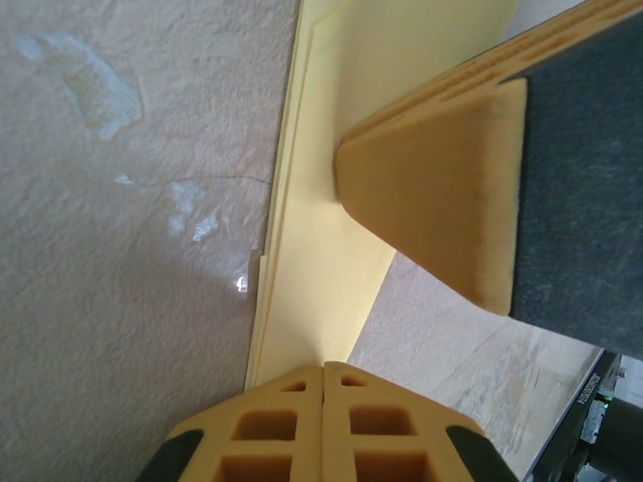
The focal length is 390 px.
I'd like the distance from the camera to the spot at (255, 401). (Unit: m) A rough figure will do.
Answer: The spot at (255, 401) sits about 0.07 metres away.
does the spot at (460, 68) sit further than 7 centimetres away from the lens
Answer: Yes.
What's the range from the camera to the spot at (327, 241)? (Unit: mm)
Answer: It's roughly 85 millimetres from the lens.
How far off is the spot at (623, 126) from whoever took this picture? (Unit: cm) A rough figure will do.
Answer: The camera is 5 centimetres from the spot at (623, 126).
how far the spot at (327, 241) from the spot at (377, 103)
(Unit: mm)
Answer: approx 33 millimetres
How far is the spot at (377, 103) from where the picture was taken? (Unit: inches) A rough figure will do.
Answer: Somewhere near 3 inches.
